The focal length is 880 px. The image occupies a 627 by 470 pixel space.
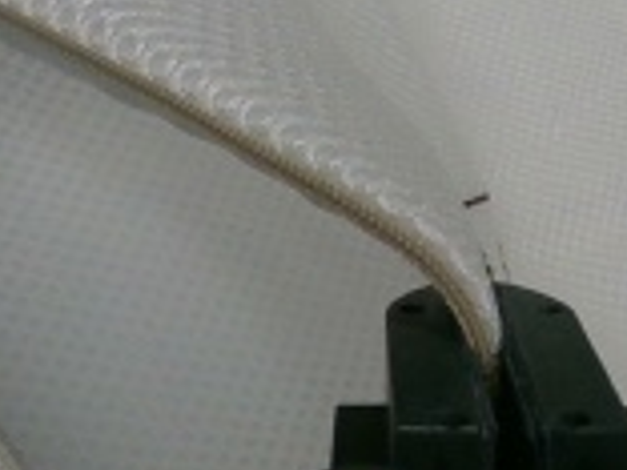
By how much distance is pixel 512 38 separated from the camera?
0.866 ft

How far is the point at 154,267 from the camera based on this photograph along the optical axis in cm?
18.7

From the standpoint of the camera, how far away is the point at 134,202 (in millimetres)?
193

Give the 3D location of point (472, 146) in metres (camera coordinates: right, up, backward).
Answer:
(0.043, 0.023, -0.233)

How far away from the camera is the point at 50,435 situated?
16.3 centimetres

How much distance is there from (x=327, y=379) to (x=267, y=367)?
1.3 cm

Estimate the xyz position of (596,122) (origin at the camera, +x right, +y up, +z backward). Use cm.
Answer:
(8.4, 3.3, -25.5)

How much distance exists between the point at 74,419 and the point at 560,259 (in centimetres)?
12.6

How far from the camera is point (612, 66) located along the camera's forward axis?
27.1cm

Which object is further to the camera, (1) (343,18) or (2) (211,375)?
(1) (343,18)

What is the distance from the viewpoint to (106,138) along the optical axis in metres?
0.200

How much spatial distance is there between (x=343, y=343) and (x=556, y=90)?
0.116m

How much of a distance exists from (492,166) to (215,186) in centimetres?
7.7

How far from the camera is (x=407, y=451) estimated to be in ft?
0.251

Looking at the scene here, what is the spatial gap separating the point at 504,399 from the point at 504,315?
0.047ft

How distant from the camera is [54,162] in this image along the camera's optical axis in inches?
7.63

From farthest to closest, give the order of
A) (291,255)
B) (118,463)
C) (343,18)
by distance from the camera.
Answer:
(343,18), (291,255), (118,463)

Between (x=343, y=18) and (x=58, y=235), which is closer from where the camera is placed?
(x=58, y=235)

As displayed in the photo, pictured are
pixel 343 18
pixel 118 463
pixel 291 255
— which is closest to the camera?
pixel 118 463

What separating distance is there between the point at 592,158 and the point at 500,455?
0.589ft

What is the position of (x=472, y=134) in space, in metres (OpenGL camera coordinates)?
(0.043, 0.027, -0.236)

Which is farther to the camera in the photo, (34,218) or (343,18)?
(343,18)

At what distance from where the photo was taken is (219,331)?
0.599 feet
